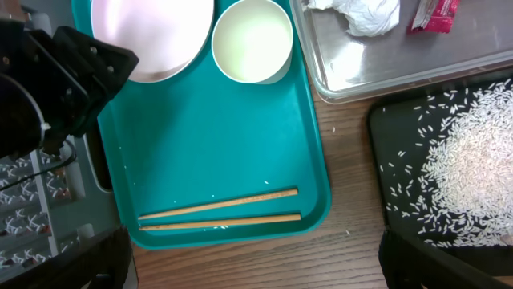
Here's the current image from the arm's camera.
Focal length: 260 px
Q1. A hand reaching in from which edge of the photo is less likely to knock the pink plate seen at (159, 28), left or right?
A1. right

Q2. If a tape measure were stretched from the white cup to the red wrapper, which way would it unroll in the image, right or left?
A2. right

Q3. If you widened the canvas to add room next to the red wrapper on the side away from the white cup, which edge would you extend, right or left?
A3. right

